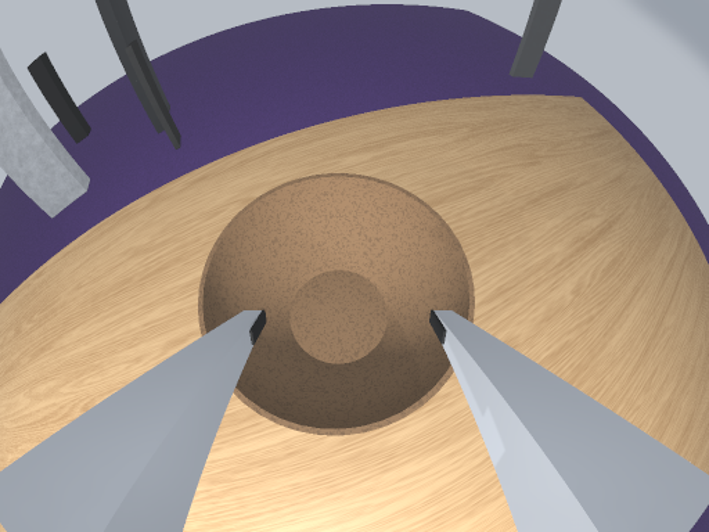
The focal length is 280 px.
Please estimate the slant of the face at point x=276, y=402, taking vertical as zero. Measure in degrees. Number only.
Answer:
17
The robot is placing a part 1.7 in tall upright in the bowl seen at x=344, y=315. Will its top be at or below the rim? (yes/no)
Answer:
yes
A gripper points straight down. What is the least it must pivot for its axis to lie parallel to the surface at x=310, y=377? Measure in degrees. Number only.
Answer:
43
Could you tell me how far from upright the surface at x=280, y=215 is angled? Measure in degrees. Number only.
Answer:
19
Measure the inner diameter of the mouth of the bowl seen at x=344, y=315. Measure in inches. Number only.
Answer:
6.3
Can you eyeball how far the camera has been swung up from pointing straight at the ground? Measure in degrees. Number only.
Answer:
26
